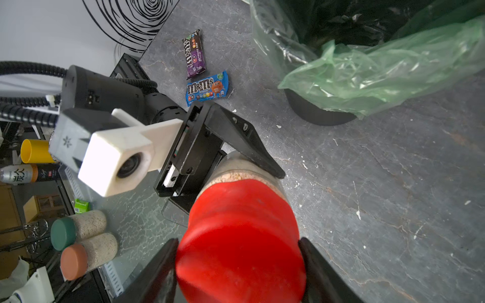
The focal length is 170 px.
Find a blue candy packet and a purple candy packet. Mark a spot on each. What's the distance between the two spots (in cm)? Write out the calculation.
Blue candy packet: pixel (209, 89), depth ≈ 43.5 cm
Purple candy packet: pixel (192, 44), depth ≈ 45.6 cm
Offset in the image plane ≈ 12.8 cm
Depth offset = 45.6 − 43.5 = 2.1 cm
Total distance = √(offset in the image plane² + depth offset²) = √(12.8² + 2.1²) = 13.0 cm
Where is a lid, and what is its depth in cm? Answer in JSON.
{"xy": [74, 256], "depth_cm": 45.0}
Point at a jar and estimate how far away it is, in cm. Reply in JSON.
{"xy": [73, 228], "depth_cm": 48.2}
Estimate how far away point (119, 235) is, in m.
0.547
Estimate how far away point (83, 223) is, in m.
0.509
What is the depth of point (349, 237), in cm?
32.5
